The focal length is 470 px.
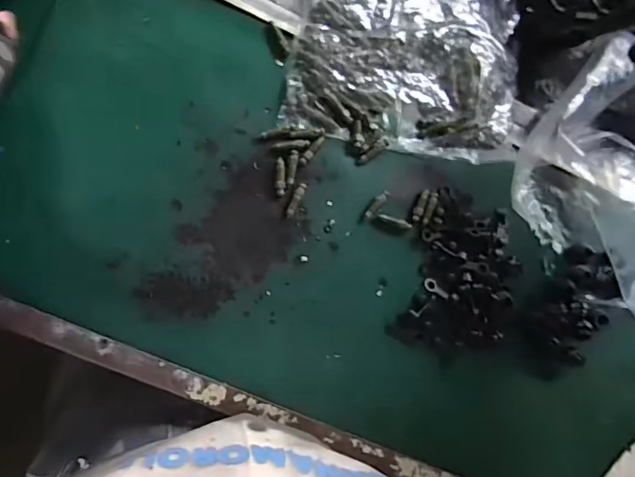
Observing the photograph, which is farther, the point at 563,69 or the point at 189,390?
the point at 563,69

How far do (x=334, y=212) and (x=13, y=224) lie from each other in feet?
0.781

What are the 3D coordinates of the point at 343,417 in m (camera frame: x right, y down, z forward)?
(0.018, 0.138, 0.372)

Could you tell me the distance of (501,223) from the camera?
41.2cm

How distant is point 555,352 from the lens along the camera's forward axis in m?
0.411

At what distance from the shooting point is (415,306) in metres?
0.391

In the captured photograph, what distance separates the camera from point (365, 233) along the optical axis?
38.6 centimetres

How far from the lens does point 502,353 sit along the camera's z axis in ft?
1.319

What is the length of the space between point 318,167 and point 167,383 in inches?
7.86

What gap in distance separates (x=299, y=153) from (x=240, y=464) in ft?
0.722

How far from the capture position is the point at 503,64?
0.404 m

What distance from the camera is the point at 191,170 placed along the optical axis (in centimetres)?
35.0

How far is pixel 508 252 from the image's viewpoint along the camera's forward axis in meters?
0.405

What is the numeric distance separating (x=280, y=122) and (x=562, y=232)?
257 millimetres

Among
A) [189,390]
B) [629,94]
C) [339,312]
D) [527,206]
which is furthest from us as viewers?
[629,94]

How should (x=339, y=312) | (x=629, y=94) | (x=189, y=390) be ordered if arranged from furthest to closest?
1. (x=629, y=94)
2. (x=339, y=312)
3. (x=189, y=390)

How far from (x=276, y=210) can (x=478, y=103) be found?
0.595 feet

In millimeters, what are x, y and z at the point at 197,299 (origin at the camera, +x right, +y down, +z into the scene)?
(-90, 46, 347)

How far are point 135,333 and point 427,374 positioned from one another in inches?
9.06

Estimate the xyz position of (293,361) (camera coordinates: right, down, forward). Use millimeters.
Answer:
(-20, 95, 365)

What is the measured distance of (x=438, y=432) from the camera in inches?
15.47

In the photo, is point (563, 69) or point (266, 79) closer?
point (266, 79)

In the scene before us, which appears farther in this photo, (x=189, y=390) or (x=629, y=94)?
(x=629, y=94)
